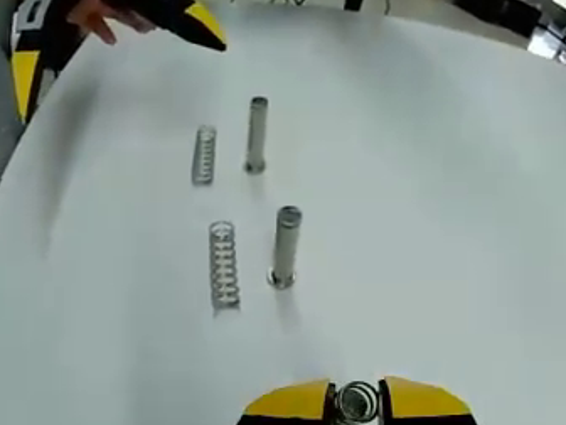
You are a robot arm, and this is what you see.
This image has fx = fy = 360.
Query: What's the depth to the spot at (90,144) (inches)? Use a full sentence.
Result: The spot at (90,144) appears at a camera distance of 11 inches.
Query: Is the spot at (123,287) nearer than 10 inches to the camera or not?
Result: Yep.
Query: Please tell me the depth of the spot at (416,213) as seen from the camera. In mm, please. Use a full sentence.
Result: The distance between the lens and the spot at (416,213) is 251 millimeters.
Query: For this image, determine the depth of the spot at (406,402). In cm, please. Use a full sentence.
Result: Along the camera's viewing axis, the spot at (406,402) is 8 centimeters out.
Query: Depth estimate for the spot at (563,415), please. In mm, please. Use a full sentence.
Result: Measured from the camera, the spot at (563,415) is 146 millimeters away.
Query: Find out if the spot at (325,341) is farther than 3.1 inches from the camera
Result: Yep.
